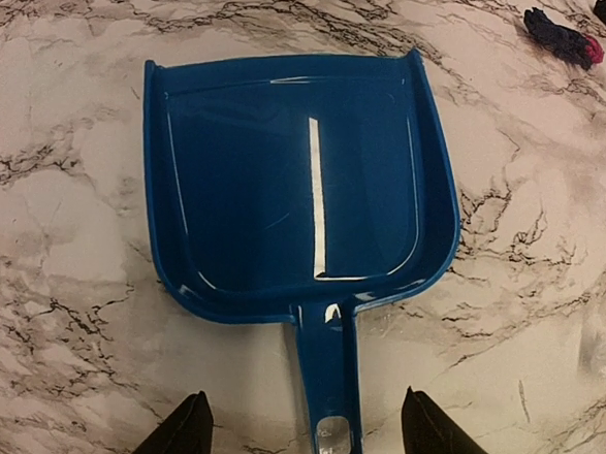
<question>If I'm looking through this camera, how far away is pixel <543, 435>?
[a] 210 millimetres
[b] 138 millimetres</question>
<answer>b</answer>
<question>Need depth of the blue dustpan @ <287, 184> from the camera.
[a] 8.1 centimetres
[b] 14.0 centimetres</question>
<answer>b</answer>
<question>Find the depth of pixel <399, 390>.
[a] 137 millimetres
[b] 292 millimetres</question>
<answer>a</answer>
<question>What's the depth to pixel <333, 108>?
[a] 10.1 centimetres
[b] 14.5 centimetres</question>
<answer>b</answer>
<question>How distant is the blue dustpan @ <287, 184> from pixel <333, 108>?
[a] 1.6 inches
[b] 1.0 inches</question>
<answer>a</answer>
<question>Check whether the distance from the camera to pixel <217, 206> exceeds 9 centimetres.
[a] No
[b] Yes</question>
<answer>b</answer>
